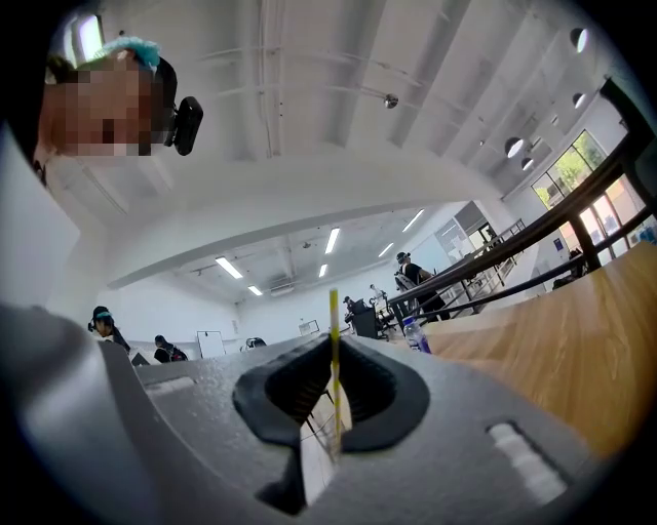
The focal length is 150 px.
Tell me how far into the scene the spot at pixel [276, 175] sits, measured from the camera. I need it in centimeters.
191.1 centimeters
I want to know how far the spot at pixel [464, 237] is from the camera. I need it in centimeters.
408.9 centimeters
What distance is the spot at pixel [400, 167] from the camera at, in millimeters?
2558 millimeters
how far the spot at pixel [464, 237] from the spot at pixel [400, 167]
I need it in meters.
3.522 meters
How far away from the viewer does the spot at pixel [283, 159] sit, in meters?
2.066 meters
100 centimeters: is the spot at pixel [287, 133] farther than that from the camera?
yes
